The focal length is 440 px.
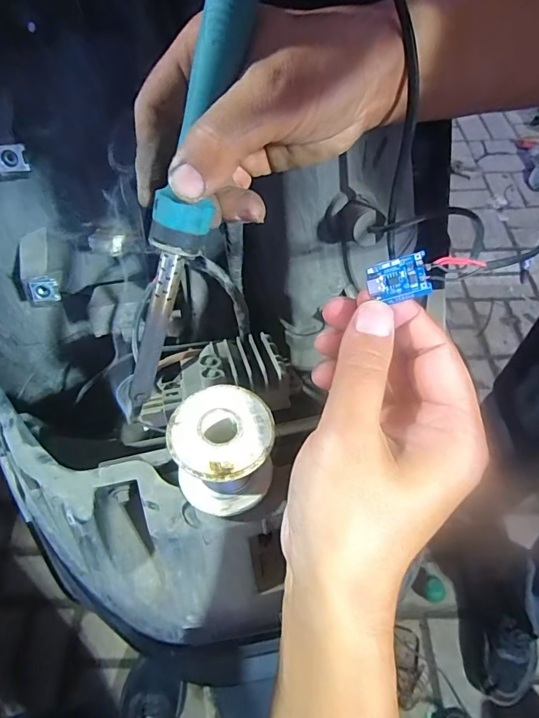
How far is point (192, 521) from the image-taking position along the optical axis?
0.244 metres

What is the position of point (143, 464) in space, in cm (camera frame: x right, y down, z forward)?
(-7.6, 6.3, 25.7)

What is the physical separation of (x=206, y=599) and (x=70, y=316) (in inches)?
10.24

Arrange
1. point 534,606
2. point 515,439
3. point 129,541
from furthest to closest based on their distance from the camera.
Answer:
point 534,606
point 515,439
point 129,541

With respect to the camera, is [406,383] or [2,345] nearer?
[406,383]

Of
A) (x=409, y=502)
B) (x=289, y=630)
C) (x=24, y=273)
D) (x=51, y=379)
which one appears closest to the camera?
(x=409, y=502)

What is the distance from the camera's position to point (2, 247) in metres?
0.318

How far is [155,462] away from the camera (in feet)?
0.869

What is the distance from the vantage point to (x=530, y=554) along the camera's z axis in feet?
2.418

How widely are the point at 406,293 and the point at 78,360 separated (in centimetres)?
31.6

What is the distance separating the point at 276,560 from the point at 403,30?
28.1 centimetres

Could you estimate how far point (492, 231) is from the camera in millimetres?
1437

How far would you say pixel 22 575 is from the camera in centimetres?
90.4

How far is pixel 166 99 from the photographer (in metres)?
0.190

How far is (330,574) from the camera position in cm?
18.5

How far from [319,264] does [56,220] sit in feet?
0.676

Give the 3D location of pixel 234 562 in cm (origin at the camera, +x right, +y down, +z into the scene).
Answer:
(-2.1, 11.8, 25.1)

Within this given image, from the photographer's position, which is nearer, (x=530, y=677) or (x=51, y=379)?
(x=51, y=379)

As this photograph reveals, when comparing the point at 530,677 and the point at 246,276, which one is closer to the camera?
the point at 246,276

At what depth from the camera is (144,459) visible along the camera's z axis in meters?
0.265

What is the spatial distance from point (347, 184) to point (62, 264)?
0.762 ft

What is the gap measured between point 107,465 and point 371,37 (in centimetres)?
25.5

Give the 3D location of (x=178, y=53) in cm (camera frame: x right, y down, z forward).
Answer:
(-4.0, -13.2, 18.7)
